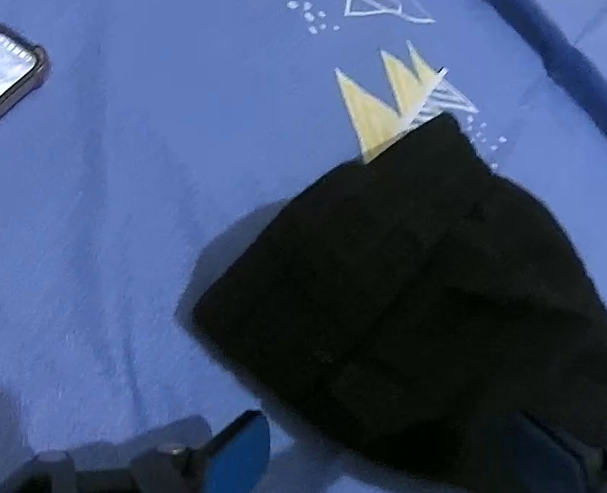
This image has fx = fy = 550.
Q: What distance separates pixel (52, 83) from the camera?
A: Approximately 20.8 cm.
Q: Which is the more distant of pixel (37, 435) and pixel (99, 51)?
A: That would be pixel (99, 51).
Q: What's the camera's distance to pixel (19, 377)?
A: I'd say 15.7 cm.
